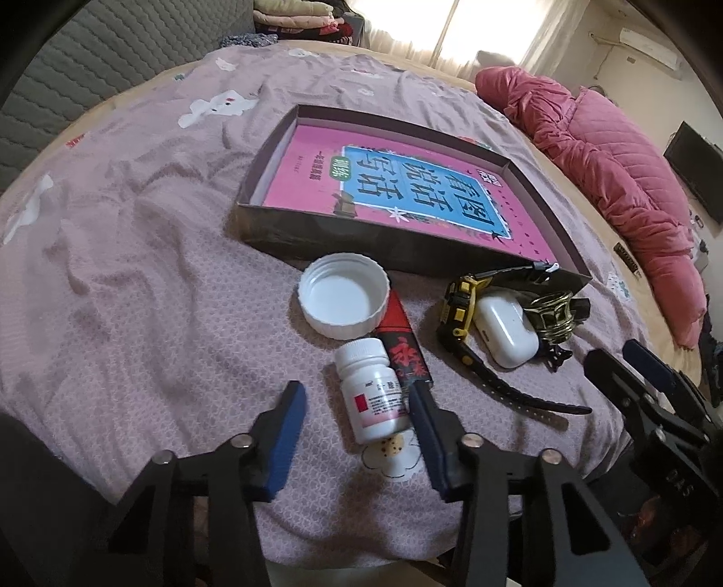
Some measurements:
**If pixels are streamed from the bottom row upward, does the pink book arrive after the white pill bottle seen at (375, 398)?**
Yes

**In the camera view, does sliding the yellow watch toward the white cap seen at (345, 301) mean moving it right or left?**
Left

**Looking from the camera, where would a wedge on the yellow watch stop it from drifting sideways into the white cap seen at (345, 301), left or right?**
Left

**Suppose you tipped the photo onto its side so its top edge faced right. Which of the pink book or the white cap seen at (345, 301) would sit nearer the right edge?**
The pink book

